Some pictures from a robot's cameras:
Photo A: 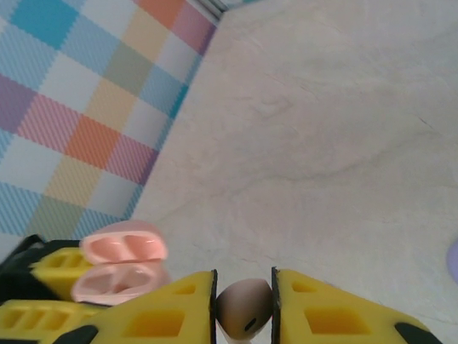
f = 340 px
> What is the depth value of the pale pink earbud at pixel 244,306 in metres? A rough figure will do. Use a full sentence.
The z-distance from the camera to the pale pink earbud at pixel 244,306 is 0.09 meters.
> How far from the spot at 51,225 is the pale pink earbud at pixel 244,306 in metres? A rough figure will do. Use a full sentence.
Measured point to point, the pale pink earbud at pixel 244,306 and the spot at 51,225 are 0.69 meters apart.
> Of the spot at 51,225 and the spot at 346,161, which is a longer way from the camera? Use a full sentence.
Of the spot at 51,225 and the spot at 346,161, the one sitting further away is the spot at 51,225.
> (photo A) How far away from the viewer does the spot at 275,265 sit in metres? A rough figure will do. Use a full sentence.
The spot at 275,265 sits 0.41 meters from the camera.
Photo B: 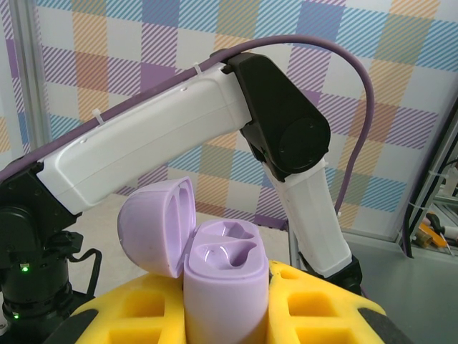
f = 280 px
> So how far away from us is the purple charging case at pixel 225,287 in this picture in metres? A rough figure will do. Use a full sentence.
The camera's distance to the purple charging case at pixel 225,287 comes out to 0.06 meters.
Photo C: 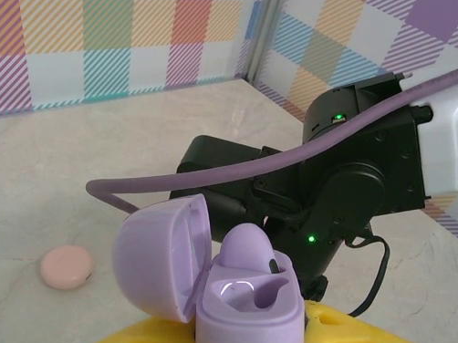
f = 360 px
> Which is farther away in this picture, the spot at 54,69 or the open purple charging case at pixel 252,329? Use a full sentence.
In this photo, of the spot at 54,69 and the open purple charging case at pixel 252,329, the more distant one is the spot at 54,69.
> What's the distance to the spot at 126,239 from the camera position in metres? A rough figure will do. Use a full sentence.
As far as I can tell, the spot at 126,239 is 0.06 meters from the camera.
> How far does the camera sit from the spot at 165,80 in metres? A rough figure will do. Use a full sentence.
In this image, the depth of the spot at 165,80 is roughly 0.77 meters.
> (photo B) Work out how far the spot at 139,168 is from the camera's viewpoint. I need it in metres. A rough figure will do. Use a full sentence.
The depth of the spot at 139,168 is 0.25 meters.
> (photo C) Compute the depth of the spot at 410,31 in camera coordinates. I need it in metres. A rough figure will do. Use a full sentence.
The estimated depth of the spot at 410,31 from the camera is 0.65 meters.
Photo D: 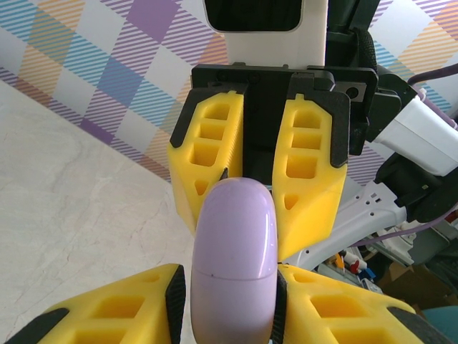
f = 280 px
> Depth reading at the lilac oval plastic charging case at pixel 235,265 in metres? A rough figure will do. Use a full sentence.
From the viewpoint of this photo, the lilac oval plastic charging case at pixel 235,265 is 0.06 meters away.
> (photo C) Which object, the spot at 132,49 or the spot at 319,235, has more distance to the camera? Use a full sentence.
Looking at the spot at 132,49 and the spot at 319,235, the one further back is the spot at 132,49.
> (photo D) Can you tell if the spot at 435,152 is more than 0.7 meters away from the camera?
no
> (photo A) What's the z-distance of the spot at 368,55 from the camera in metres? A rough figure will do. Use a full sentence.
Looking through the camera, the spot at 368,55 is about 0.43 meters away.
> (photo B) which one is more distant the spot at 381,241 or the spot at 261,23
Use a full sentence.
Of the spot at 381,241 and the spot at 261,23, the one with the larger depth is the spot at 381,241.
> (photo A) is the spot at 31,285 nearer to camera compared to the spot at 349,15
yes
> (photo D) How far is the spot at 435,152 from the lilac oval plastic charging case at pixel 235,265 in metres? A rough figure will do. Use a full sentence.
The spot at 435,152 and the lilac oval plastic charging case at pixel 235,265 sit about 0.36 meters from each other.
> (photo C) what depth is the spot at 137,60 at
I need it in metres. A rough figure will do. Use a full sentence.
As far as I can tell, the spot at 137,60 is 0.69 meters from the camera.
